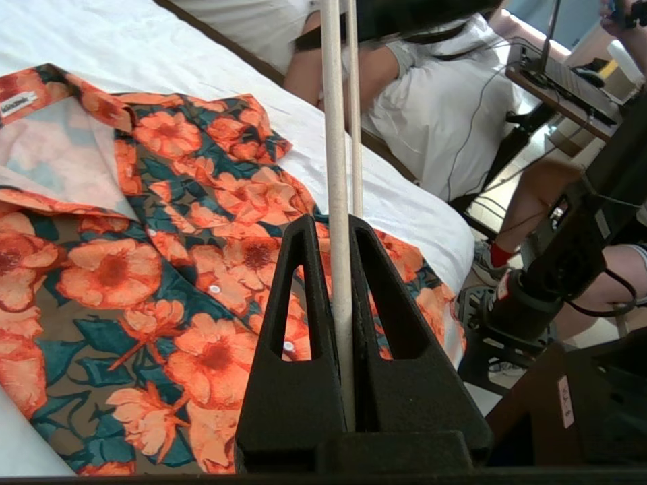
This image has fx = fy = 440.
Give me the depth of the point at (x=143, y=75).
Approx. 71.8 centimetres.
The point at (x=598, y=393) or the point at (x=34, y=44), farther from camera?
The point at (x=34, y=44).
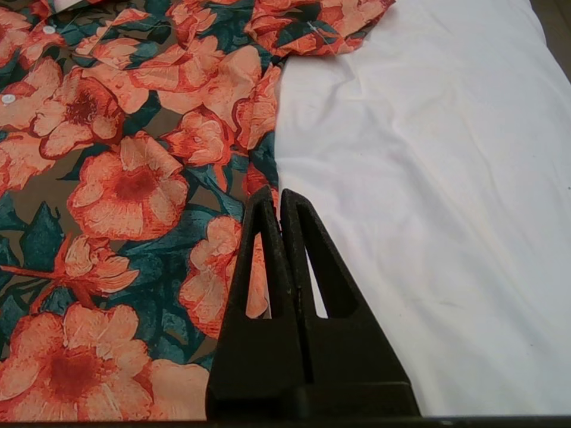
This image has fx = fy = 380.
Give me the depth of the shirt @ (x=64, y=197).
Approx. 29.6 centimetres.
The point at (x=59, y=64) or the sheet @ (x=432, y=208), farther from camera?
The point at (x=59, y=64).
